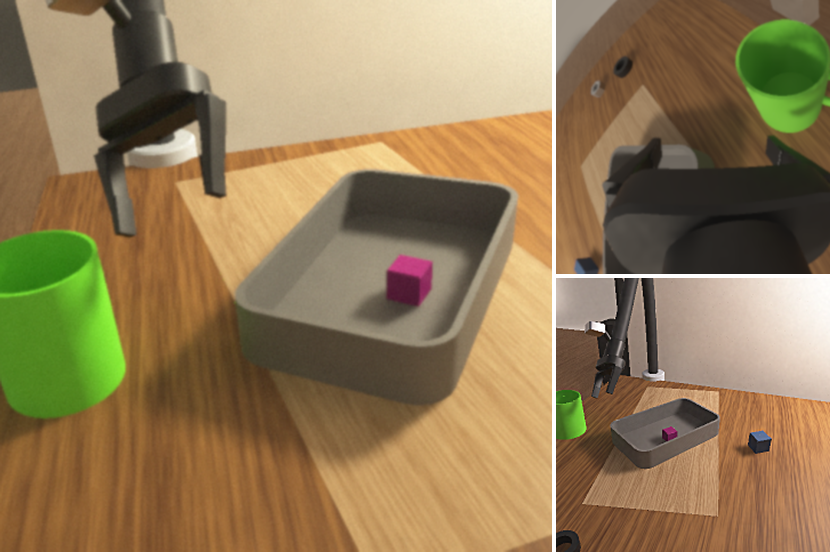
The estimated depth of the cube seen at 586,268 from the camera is 30.8 centimeters.
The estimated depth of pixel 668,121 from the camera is 32.8 centimeters.
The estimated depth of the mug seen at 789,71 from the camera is 23.7 centimeters.
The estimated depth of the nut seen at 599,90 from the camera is 45.8 centimeters.
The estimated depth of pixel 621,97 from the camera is 41.9 centimeters.
